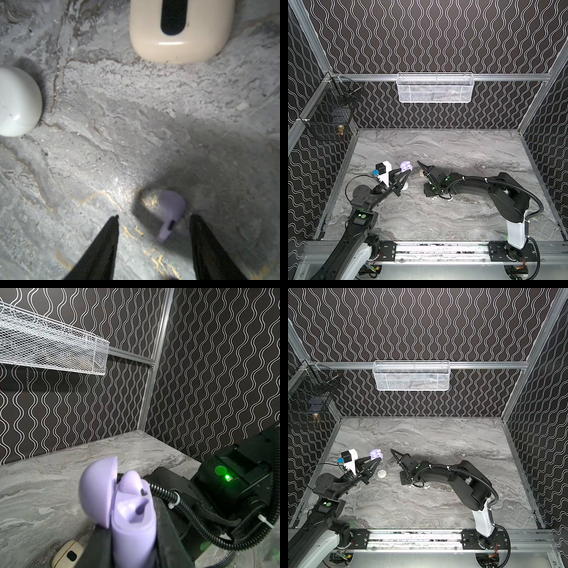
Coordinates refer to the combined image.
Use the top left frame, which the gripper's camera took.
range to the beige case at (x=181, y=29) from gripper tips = 100 millimetres
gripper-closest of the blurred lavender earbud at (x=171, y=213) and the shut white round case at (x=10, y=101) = the blurred lavender earbud
